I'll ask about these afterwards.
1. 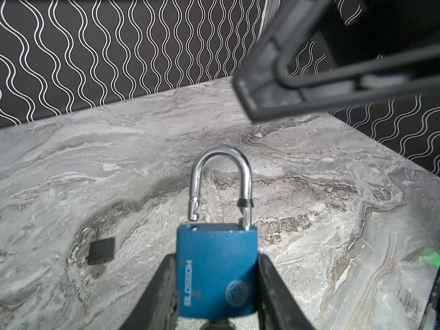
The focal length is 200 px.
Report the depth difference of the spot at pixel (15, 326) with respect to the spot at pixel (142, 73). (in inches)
About -14.0 inches.
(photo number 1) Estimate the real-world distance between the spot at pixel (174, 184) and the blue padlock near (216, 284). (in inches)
About 12.2 inches.
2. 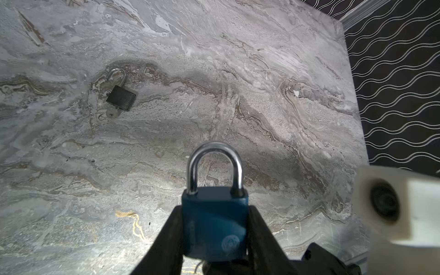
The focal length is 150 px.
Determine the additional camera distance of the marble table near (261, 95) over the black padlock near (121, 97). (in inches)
About 5.0 inches.
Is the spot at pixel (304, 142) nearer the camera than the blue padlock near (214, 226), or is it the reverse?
The blue padlock near (214, 226).
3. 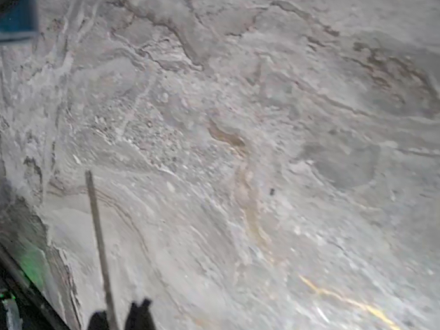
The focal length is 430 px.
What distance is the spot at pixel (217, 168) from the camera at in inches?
About 9.5 inches.
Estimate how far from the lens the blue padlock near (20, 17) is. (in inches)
About 3.3 inches.
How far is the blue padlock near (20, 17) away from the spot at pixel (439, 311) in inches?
About 6.6 inches.
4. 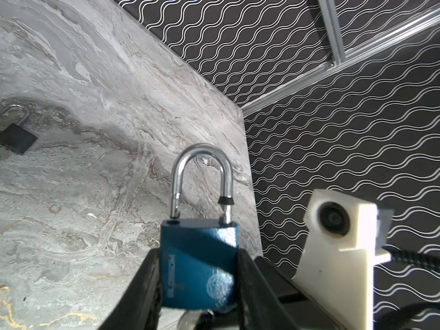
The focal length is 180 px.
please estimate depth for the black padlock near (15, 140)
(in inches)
About 8.4 inches.
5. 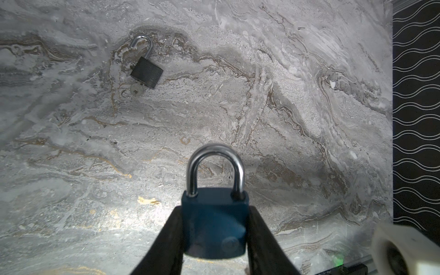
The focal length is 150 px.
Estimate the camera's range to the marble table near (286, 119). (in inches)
About 12.2 inches.
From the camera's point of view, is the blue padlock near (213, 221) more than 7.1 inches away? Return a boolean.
False
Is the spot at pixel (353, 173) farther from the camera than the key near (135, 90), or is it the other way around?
The spot at pixel (353, 173).
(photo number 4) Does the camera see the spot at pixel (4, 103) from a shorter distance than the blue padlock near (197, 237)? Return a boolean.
False
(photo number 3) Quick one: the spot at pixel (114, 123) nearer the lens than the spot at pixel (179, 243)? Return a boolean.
False
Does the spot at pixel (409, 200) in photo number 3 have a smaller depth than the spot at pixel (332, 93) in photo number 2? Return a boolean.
True
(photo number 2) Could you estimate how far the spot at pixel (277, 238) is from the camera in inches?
About 12.4 inches.
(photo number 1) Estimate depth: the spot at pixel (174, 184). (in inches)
About 15.1 inches.
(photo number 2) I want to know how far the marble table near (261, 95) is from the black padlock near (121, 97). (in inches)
About 11.2 inches.
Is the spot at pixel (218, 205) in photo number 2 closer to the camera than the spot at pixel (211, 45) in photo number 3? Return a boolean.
True
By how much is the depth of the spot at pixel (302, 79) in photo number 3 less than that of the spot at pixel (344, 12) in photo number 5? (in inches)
7.5 inches.
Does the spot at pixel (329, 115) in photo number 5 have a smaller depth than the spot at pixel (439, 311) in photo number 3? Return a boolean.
False
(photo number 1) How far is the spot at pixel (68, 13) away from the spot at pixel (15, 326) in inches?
About 20.8 inches.
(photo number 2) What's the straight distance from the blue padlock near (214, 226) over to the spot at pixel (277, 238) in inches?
About 12.3 inches.
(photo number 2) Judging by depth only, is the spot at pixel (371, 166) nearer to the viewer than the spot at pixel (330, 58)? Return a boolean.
True
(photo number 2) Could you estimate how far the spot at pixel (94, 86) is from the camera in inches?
About 9.3 inches.
